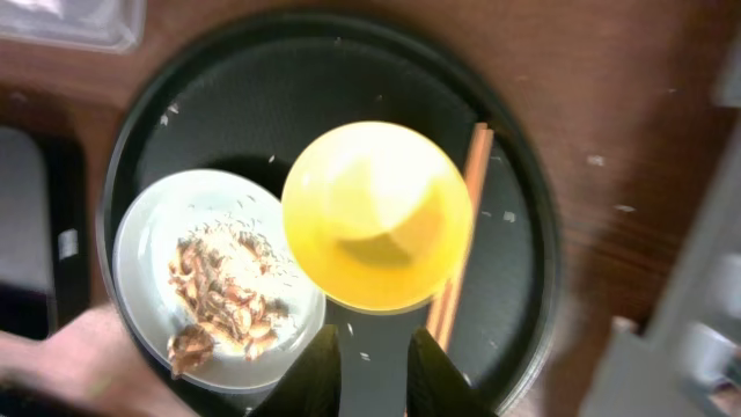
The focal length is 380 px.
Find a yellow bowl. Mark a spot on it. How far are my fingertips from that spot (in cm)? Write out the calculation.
Where the fingertips would meet: at (366, 345), depth ≈ 9.5 cm
Yellow bowl: at (379, 216), depth ≈ 27.7 cm
Ahead = object depth - fingertip depth = 27.7 - 9.5 = 18.2 cm
Right of the fingertips ≈ 0.9 cm
Down from the fingertips ≈ -2.8 cm
Straight-line distance = sqrt(ahead^2 + right^2 + down^2) = sqrt(18.2^2 + 0.9^2 + (-2.8)^2) = 18.4 cm
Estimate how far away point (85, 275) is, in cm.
34.7
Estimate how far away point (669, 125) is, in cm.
23.3
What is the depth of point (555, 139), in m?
0.249
